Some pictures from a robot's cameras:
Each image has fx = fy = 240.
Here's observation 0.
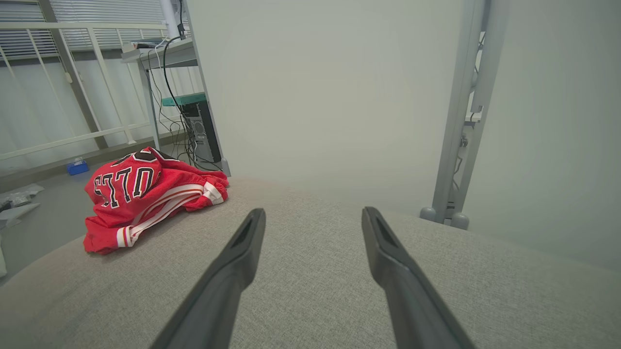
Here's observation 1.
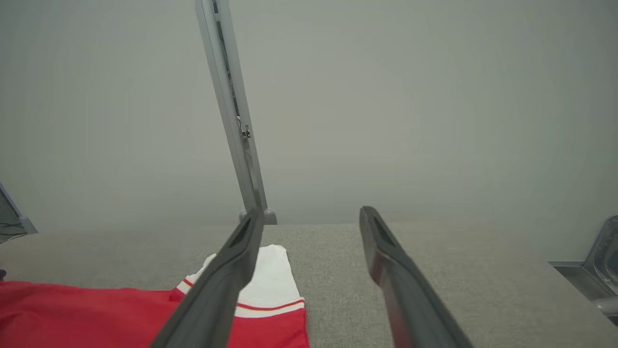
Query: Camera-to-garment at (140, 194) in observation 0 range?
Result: 14.0 inches
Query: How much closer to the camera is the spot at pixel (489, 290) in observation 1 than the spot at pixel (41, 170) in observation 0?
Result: 54.2 inches
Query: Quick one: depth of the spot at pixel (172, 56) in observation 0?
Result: 43.5 inches
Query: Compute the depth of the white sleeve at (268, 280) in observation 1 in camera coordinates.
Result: 11.5 inches
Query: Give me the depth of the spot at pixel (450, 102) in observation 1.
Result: 20.9 inches
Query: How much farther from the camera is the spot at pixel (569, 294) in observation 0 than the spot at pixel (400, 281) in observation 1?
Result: 6.1 inches
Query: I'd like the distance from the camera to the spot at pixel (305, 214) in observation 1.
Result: 28.8 inches
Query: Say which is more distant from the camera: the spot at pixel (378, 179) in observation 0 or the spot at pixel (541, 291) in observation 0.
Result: the spot at pixel (378, 179) in observation 0
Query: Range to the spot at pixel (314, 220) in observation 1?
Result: 28.9 inches
